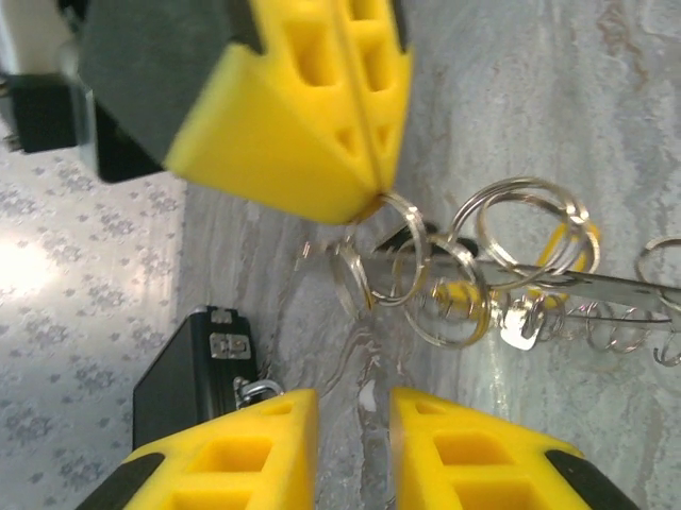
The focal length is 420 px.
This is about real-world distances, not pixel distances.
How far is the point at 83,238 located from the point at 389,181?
65.9 cm

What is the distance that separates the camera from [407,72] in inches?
3.68

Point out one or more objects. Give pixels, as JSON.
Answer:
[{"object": "keyring", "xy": [417, 244]}]

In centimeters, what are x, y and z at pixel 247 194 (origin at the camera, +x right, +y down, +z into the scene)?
(-2.0, -1.2, 8.4)

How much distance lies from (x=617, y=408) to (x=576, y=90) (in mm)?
162

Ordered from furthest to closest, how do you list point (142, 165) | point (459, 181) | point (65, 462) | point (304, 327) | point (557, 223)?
point (65, 462), point (304, 327), point (459, 181), point (557, 223), point (142, 165)

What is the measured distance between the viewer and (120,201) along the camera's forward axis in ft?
2.181

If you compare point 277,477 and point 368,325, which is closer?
point 277,477

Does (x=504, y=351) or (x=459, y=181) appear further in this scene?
(x=459, y=181)

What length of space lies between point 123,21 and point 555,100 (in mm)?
227

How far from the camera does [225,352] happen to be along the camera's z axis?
0.405m

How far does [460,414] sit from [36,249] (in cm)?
67.2

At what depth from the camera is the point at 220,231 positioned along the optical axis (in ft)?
1.878

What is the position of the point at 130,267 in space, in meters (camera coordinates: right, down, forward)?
(-0.334, 0.018, 0.643)

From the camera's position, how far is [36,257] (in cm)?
57.0

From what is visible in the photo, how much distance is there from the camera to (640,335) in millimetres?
181

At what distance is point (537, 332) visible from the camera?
0.698ft

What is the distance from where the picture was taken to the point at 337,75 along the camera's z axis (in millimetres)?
75
